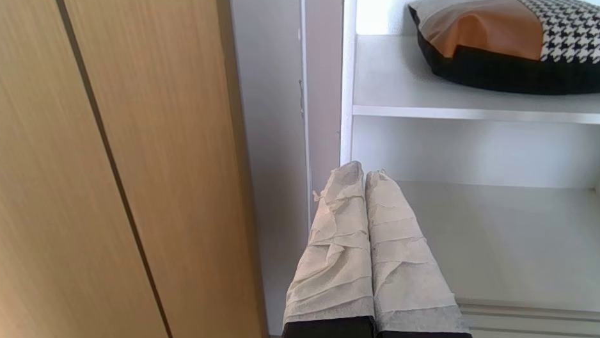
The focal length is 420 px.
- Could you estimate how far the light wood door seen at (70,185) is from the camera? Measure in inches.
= 19.8
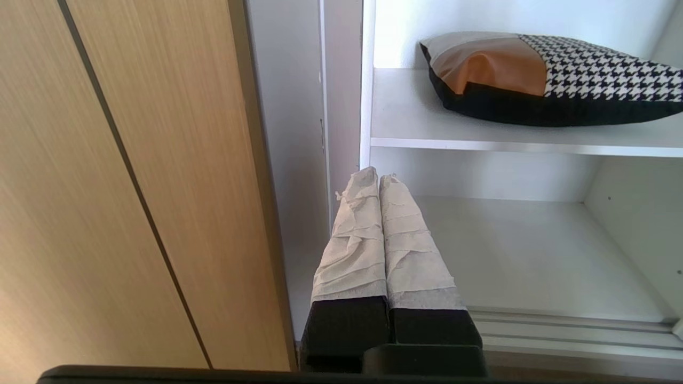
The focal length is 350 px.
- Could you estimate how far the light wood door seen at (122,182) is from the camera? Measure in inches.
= 15.2
